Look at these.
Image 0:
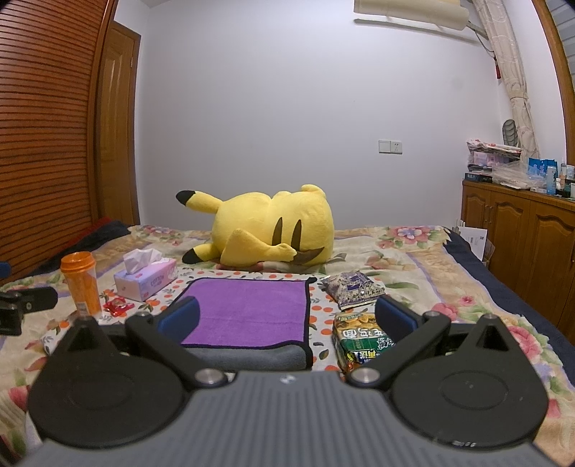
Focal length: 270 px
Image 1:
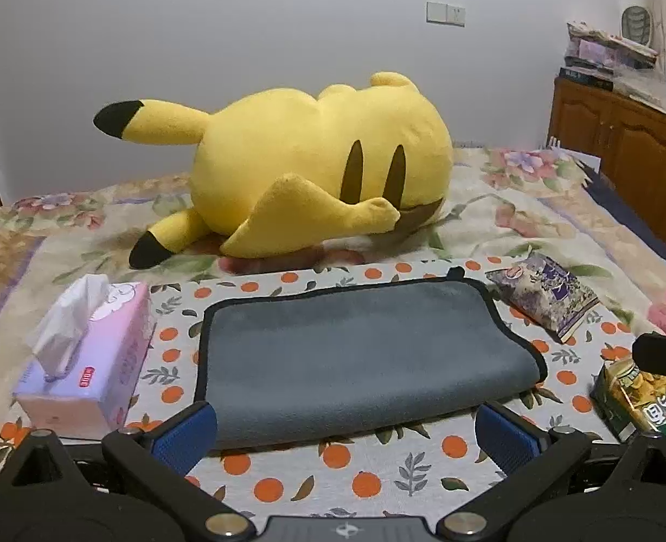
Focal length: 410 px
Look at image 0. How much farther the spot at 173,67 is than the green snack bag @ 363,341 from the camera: 1.3 metres.
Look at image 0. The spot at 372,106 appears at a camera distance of 1.6 metres.
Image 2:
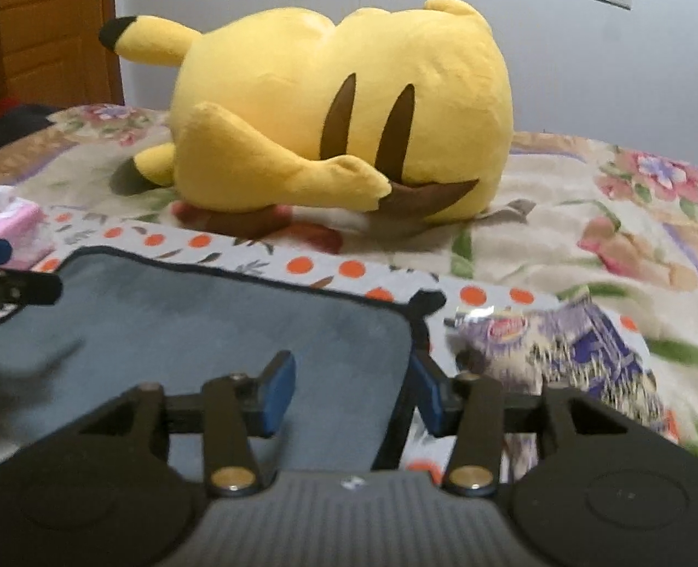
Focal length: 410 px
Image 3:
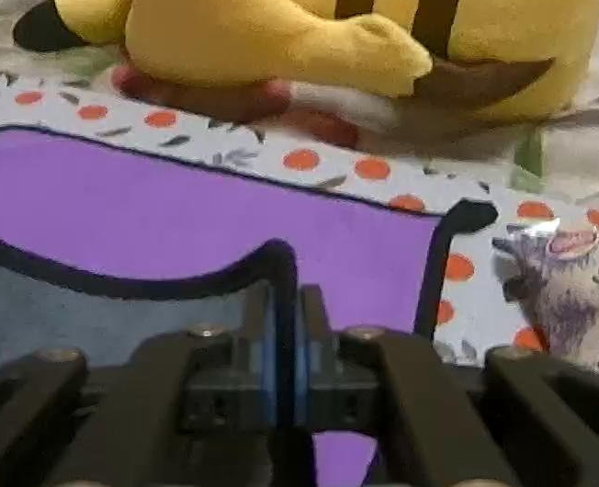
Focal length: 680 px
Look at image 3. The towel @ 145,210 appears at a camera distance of 0.3 metres.
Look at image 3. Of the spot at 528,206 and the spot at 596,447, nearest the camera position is the spot at 596,447.
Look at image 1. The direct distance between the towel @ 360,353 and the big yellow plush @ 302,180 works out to 0.2 metres.
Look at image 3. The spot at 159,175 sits 0.4 metres from the camera.
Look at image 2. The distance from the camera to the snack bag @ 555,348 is 0.2 metres.
